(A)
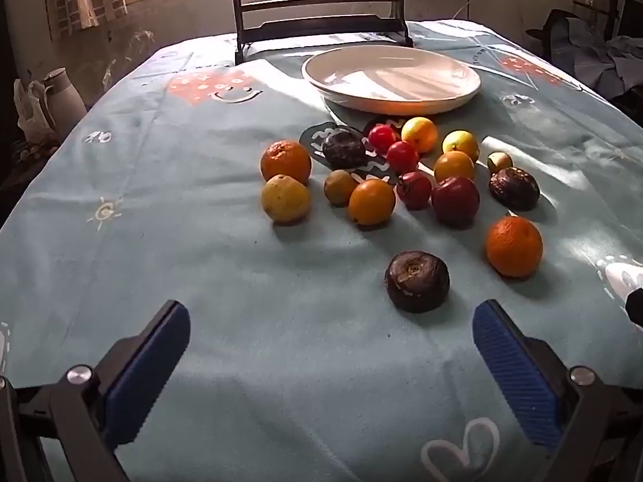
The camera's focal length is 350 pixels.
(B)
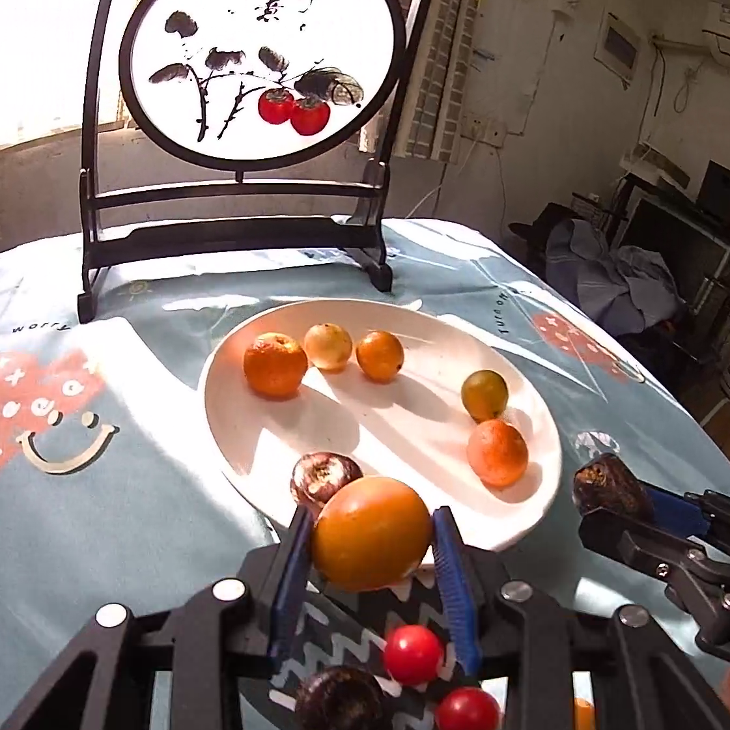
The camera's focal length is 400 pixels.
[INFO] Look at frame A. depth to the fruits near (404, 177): 28.0 centimeters
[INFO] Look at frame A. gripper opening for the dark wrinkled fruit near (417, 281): 4.2 centimeters
